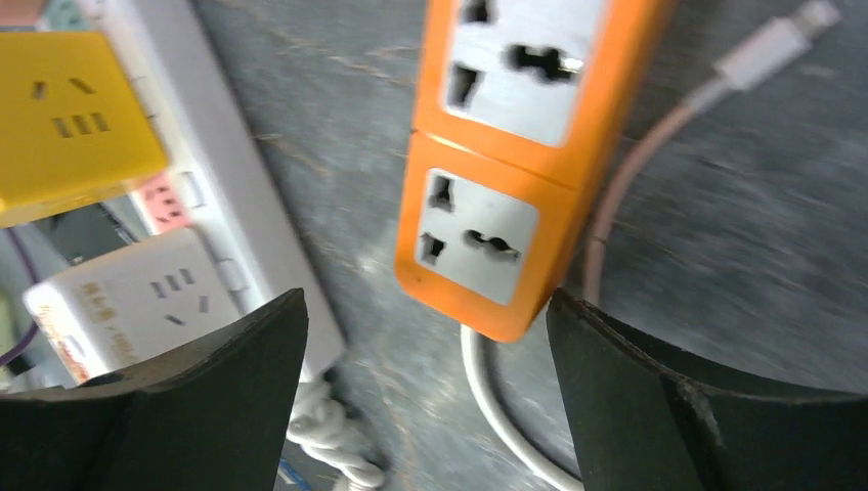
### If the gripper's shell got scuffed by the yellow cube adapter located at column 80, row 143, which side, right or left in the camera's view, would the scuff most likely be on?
Left.

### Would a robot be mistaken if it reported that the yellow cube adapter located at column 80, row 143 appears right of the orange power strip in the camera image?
Yes.

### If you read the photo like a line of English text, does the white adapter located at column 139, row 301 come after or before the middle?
Before.

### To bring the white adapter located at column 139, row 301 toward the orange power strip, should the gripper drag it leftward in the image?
No.

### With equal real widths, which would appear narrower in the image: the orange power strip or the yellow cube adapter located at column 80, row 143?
The yellow cube adapter.

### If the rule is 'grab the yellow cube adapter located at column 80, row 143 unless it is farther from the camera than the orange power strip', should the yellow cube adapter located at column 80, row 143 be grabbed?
No.

